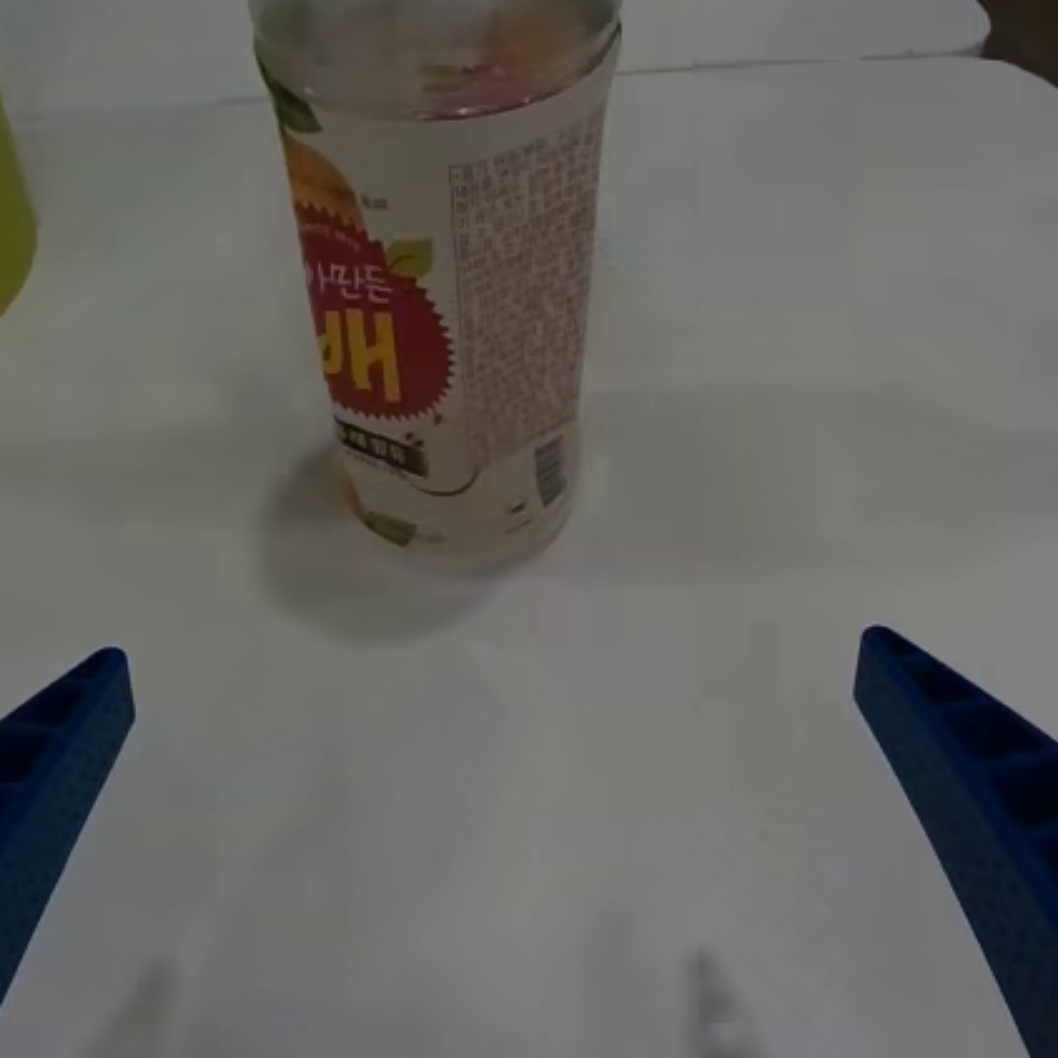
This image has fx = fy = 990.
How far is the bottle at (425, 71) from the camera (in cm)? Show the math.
Real size ≈ 6.1 cm
Opposite edges: (261, 71), (612, 71)
Size in the image = 612 − 261 = 351 px
Depth = focal length × real size ÷ size in the image = 990 × 6.1 ÷ 351 = 17.2 cm
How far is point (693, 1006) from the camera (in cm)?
19.0
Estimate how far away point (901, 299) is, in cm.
33.1
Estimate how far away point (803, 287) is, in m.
0.336
